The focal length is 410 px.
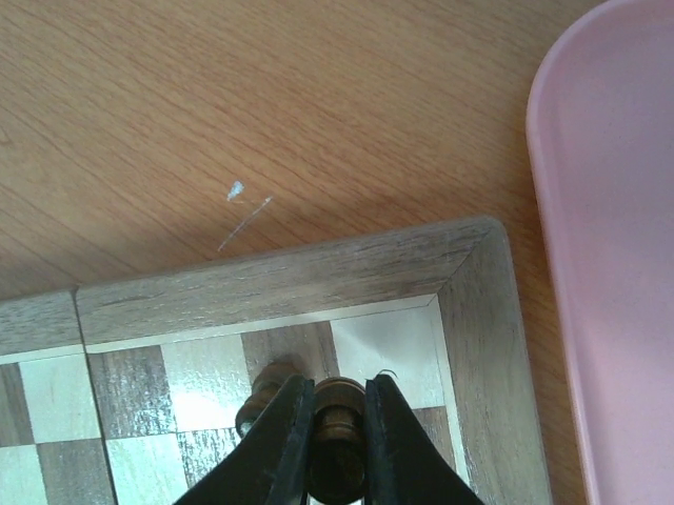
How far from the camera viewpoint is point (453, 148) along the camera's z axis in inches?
5.54

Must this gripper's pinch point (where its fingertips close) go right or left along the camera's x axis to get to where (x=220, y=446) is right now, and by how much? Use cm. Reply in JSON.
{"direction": "left", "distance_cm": 4.0}

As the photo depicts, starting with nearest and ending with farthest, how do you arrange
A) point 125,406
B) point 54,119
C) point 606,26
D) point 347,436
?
point 347,436
point 606,26
point 125,406
point 54,119

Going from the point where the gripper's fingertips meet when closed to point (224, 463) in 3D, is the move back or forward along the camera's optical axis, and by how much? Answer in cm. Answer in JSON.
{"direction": "back", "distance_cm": 3.8}

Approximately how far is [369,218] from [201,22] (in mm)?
97

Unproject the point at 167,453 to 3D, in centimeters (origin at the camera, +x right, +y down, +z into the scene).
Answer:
(-5.8, 6.9, 13.9)

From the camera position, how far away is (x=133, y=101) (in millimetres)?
161

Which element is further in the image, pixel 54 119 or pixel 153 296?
pixel 54 119

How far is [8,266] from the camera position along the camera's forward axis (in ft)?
0.580

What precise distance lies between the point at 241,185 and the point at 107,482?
0.116 metres

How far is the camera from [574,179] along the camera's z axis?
132 mm

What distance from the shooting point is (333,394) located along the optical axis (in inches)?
3.61

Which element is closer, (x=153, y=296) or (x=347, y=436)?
(x=347, y=436)

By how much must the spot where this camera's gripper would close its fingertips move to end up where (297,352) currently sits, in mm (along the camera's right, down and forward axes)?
(-14, -2, 34)

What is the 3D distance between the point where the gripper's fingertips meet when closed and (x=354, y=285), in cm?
3.8

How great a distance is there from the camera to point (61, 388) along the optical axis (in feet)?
0.477

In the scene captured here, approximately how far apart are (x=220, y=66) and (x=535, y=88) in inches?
4.32

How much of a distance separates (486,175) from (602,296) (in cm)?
5.4

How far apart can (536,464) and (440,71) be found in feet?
0.417

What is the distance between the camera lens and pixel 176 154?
6.27 inches

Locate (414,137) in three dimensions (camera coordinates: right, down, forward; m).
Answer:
(0.027, -0.040, 0.143)

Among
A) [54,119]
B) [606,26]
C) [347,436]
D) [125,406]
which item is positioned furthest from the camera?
[54,119]

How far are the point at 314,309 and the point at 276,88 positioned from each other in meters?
0.082

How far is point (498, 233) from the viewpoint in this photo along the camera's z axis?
4.59 inches

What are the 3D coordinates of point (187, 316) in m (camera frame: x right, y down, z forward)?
(-0.049, 0.021, 0.135)

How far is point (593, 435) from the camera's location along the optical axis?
0.428ft

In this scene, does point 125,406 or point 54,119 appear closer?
point 125,406
